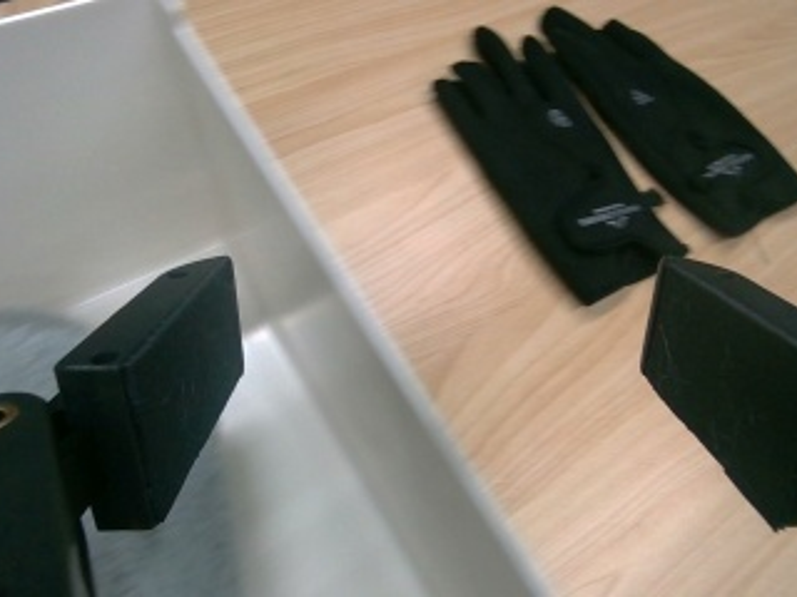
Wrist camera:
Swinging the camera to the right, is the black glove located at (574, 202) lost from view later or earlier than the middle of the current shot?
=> later
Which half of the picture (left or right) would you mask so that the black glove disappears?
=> right
